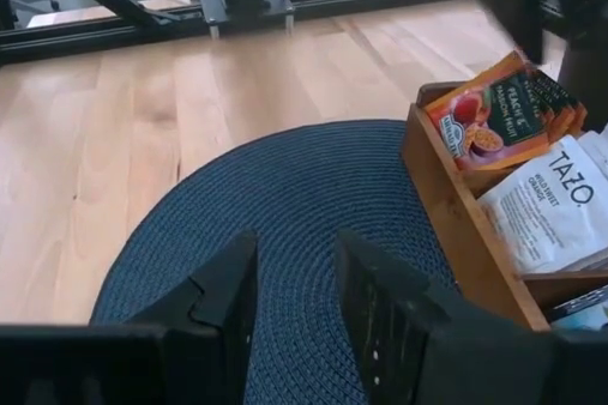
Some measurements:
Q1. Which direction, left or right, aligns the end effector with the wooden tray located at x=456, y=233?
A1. right

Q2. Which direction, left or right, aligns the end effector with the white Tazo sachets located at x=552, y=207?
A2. right

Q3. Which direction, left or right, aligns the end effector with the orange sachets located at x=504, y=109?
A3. right

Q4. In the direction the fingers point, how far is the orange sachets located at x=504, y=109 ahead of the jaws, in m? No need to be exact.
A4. 0.15 metres

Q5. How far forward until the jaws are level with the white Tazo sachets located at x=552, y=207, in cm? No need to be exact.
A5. 9 centimetres

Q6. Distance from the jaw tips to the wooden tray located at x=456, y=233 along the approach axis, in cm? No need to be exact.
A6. 12 centimetres

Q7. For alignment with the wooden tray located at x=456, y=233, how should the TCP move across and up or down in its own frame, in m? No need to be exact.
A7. right by 0.11 metres, down by 0.05 metres

